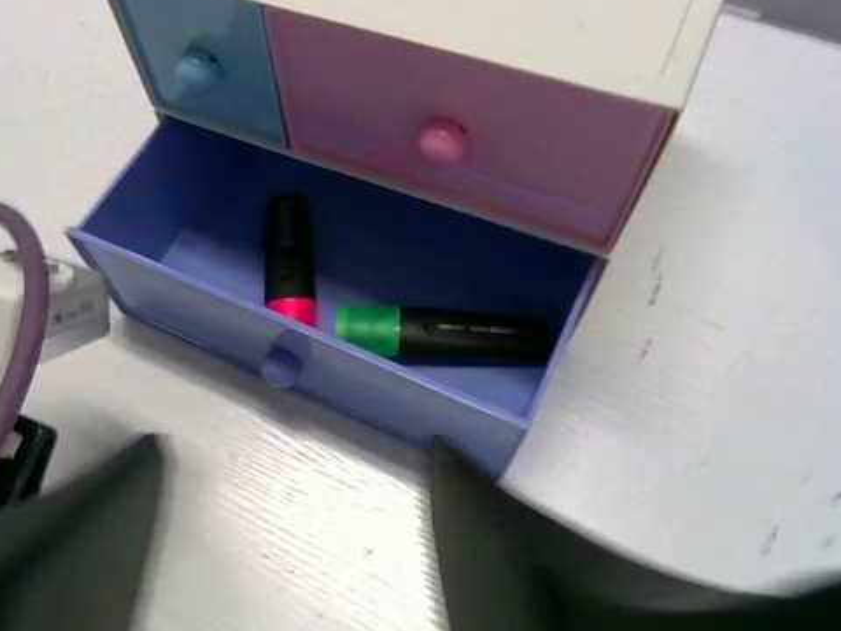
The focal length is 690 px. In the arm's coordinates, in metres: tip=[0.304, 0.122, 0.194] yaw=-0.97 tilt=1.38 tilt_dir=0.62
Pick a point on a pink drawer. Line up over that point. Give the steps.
Pink drawer: pixel (545, 155)
Going straight down, the gripper lands at: (344, 600)
Error right in the picture ≈ 0.083 m
Error up in the picture ≈ 0.133 m
Picture right, in the arm's axes = (cos(yaw), sin(yaw)) = (cos(-0.97), sin(-0.97)) = (0.565, -0.825)
Picture up, in the arm's axes = (-sin(yaw), cos(yaw)) = (0.825, 0.565)
Move = error right × picture right + error up × picture up = 0.083 × (0.565, -0.825) + 0.133 × (0.825, 0.565) = (0.157, 0.007) m
New position = tip + move = (0.304, 0.122) + (0.157, 0.007) = (0.461, 0.129) m
Distance to move = √(0.157² + 0.007²) = 0.157 m
Lined up to begin with (within 0.02 m)? 0.157 ≥ 0.02, so no
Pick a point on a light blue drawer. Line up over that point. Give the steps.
Light blue drawer: pixel (195, 39)
Going straight down, the gripper lands at: (344, 600)
Error right in the picture ≈ -0.053 m
Error up in the picture ≈ 0.201 m
Picture right, in the arm's axes = (cos(yaw), sin(yaw)) = (cos(-0.97), sin(-0.97)) = (0.565, -0.825)
Picture up, in the arm's axes = (-sin(yaw), cos(yaw)) = (0.825, 0.565)
Move = error right × picture right + error up × picture up = -0.053 × (0.565, -0.825) + 0.201 × (0.825, 0.565) = (0.136, 0.157) m
New position = tip + move = (0.304, 0.122) + (0.136, 0.157) = (0.440, 0.279) m
Distance to move = √(0.136² + 0.157²) = 0.208 m
Lined up to begin with (within 0.02 m)? 0.208 ≥ 0.02, so no
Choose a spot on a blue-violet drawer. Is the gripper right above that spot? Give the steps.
Blue-violet drawer: pixel (172, 237)
Going straight down, the gripper lands at: (344, 600)
Error right in the picture ≈ -0.097 m
Error up in the picture ≈ 0.200 m
Picture right, in the arm's axes = (cos(yaw), sin(yaw)) = (cos(-0.97), sin(-0.97)) = (0.565, -0.825)
Picture up, in the arm's axes = (-sin(yaw), cos(yaw)) = (0.825, 0.565)
Move = error right × picture right + error up × picture up = -0.097 × (0.565, -0.825) + 0.200 × (0.825, 0.565) = (0.110, 0.193) m
New position = tip + move = (0.304, 0.122) + (0.110, 0.193) = (0.414, 0.315) m
Distance to move = √(0.110² + 0.193²) = 0.222 m
Lined up (within 0.02 m)? 0.222 ≥ 0.02, so no
